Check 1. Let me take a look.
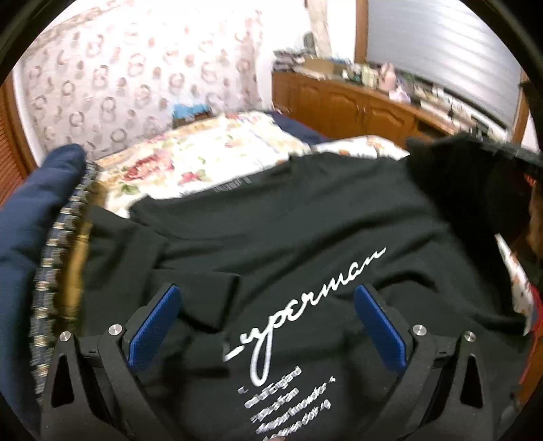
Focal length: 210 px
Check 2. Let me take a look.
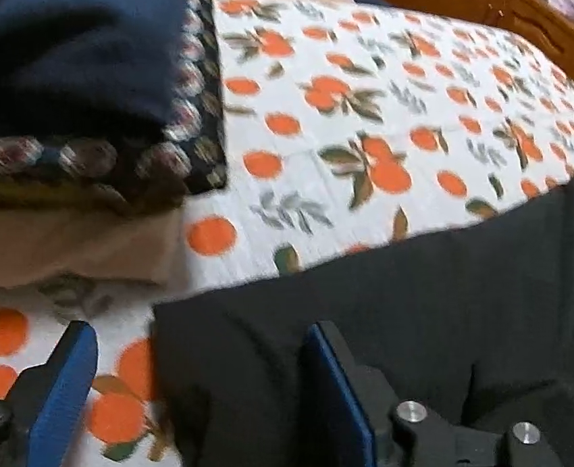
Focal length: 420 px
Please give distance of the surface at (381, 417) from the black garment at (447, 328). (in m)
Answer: 0.077 m
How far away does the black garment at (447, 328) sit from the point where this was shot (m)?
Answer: 0.146 m
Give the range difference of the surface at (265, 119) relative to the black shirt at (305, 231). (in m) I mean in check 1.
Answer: 0.863 m
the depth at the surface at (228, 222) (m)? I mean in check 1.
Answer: 0.204 m
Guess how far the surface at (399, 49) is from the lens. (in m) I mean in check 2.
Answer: 0.327 m
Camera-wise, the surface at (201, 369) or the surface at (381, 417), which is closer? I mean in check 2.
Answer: the surface at (381, 417)
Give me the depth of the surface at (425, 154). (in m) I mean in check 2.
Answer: 0.241 m
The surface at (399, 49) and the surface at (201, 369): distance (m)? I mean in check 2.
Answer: 0.311 m
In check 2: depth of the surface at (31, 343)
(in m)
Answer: 0.120 m
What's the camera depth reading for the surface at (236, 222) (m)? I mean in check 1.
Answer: 0.205 m
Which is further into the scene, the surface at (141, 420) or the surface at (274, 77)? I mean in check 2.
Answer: the surface at (274, 77)
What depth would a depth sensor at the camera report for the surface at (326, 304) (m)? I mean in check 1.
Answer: 0.152 m
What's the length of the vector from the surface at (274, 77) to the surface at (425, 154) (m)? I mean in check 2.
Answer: 0.105 m
